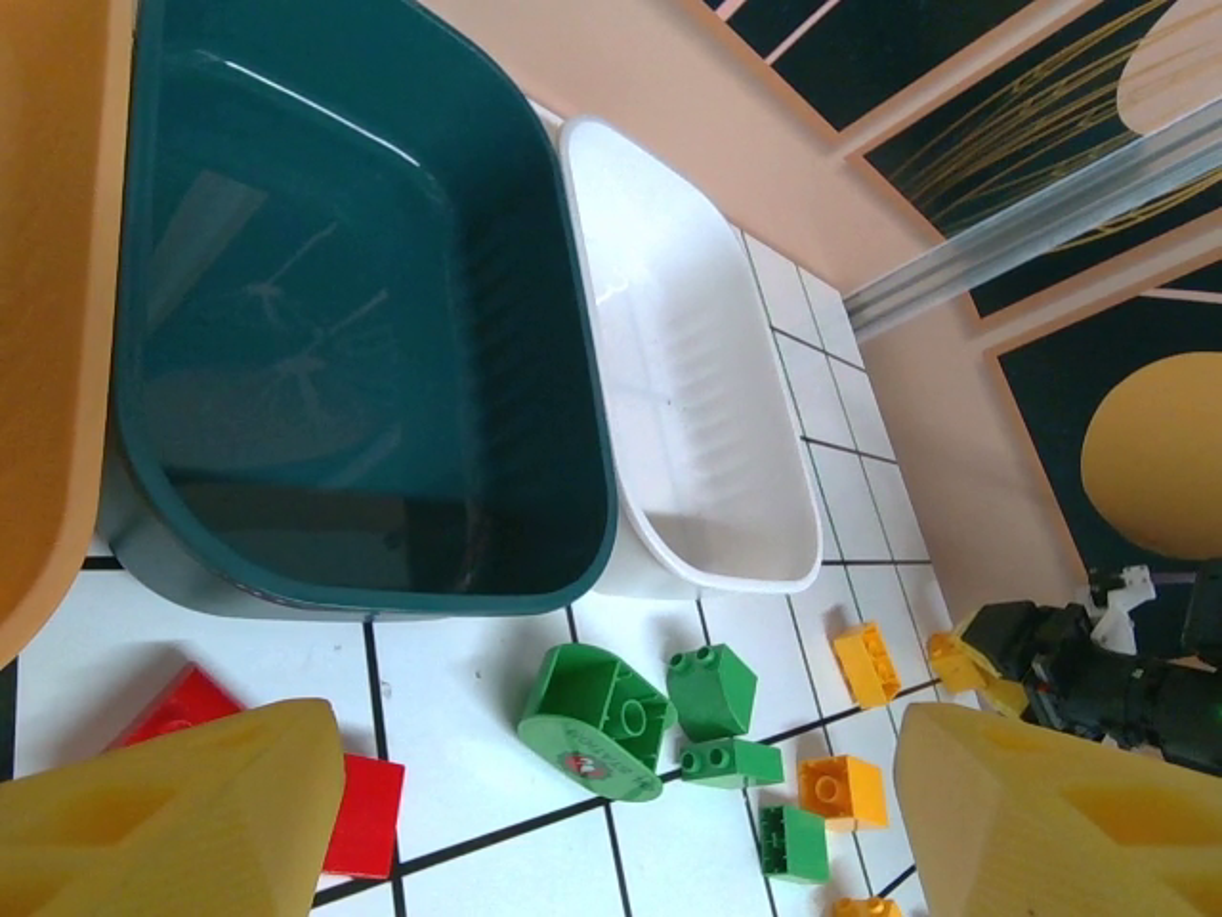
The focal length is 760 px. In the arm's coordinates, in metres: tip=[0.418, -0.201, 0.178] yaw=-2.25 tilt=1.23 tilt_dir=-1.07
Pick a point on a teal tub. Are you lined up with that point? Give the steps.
Teal tub: pixel (346, 308)
Going straight down, the gripper lands at: (129, 853)
Gap right in the image ~ 0.011 m
Gap up in the image ~ 0.194 m
Image right, in the arm's axes = (cos(yaw), sin(yaw)) = (cos(-2.25), sin(-2.25)) = (-0.628, -0.778)
Image up, in the arm's axes = (-sin(yaw), cos(yaw)) = (0.778, -0.628)
Move = gap right * image right + gap up * image up = 0.011 * (-0.628, -0.778) + 0.194 * (0.778, -0.628) = (0.144, -0.130) m
New position = tip + move = (0.418, -0.201) + (0.144, -0.130) = (0.562, -0.331) m
Distance to move = sqrt(0.144**2 + (-0.130)**2) = 0.194 m
Lined up (within 0.02 m)? 0.194 >= 0.02, so no
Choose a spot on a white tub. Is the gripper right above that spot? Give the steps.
White tub: pixel (697, 383)
Going straight down, the gripper lands at: (129, 853)
Gap right in the image ~ 0.223 m
Gap up in the image ~ 0.276 m
Image right, in the arm's axes = (cos(yaw), sin(yaw)) = (cos(-2.25), sin(-2.25)) = (-0.628, -0.778)
Image up, in the arm's axes = (-sin(yaw), cos(yaw)) = (0.778, -0.628)
Move = gap right * image right + gap up * image up = 0.223 * (-0.628, -0.778) + 0.276 * (0.778, -0.628) = (0.075, -0.347) m
New position = tip + move = (0.418, -0.201) + (0.075, -0.347) = (0.493, -0.548) m
Distance to move = sqrt(0.075**2 + (-0.347)**2) = 0.355 m
Lined up (within 0.02 m)? 0.355 >= 0.02, so no
